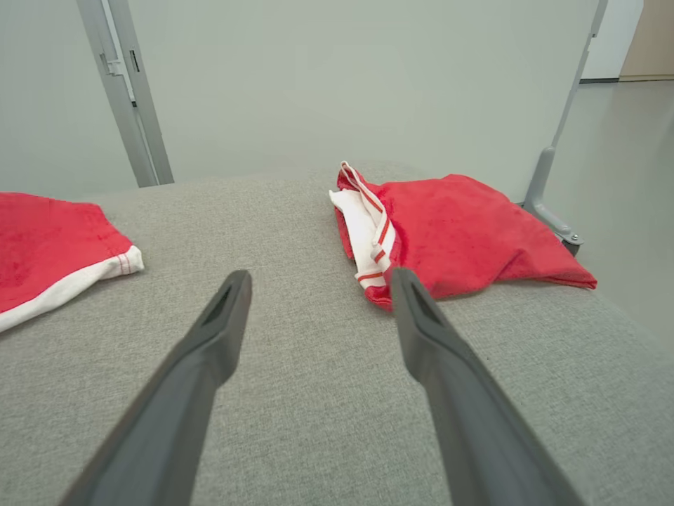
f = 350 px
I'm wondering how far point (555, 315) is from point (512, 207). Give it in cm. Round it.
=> 12 cm
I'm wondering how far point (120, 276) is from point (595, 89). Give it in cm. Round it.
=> 376 cm
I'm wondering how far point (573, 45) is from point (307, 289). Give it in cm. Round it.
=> 95 cm
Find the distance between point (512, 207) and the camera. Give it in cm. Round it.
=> 34 cm
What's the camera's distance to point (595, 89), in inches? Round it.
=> 115 in
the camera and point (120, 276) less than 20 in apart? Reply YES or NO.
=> YES
